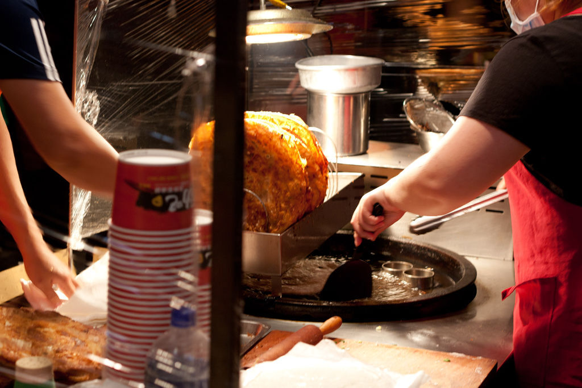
(1) Report the depth value at the metal tray at x=302, y=230. Measure in meters. Roughly is fine. Number only.
Solution: 2.0
(2) How far is the round black griddle at x=370, y=309 located from the metal tongs at x=463, y=209? Measure in meters. Roughly is fine. Number only.
Solution: 0.4
(3) Find the real distance, not the image one, between the stainless steel pot at x=340, y=99 and the metal tray at x=302, y=230. Measure in meters. Roughly is fine. Number only.
Solution: 0.9
(4) What's the length of the vector from the wooden rolling pin at x=294, y=338 to the golden brown crust at x=269, y=170? Measure in meters. Roughly is fine. Number only.
Solution: 0.4
(5) Find the depth of the wooden rolling pin. Measure in meters. Roughly is fine. Number only.
Solution: 1.8
(6) Between the metal tongs and the stainless steel pot at x=340, y=99, which is at greater depth?
Solution: stainless steel pot
(7) Figure out whether the round black griddle or pixel x=1, y=141 is nearer the camera.
Solution: pixel x=1, y=141
